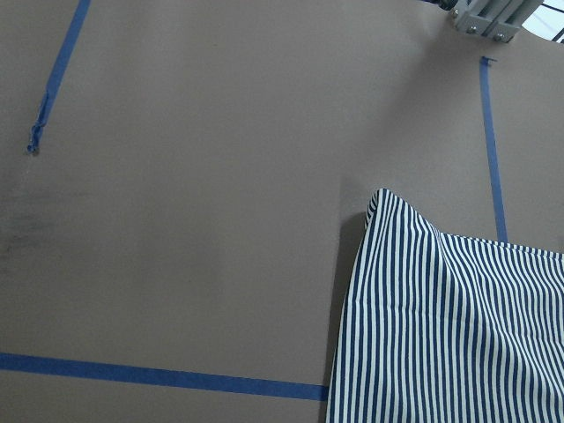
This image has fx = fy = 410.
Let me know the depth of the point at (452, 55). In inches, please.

Roughly 16.9 in.

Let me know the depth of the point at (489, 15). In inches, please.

Roughly 16.6 in.

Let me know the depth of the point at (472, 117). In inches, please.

Roughly 15.9 in.

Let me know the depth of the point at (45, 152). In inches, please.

Roughly 12.3 in.

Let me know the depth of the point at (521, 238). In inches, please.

Roughly 14.4 in.

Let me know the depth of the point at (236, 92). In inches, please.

Roughly 14.3 in.

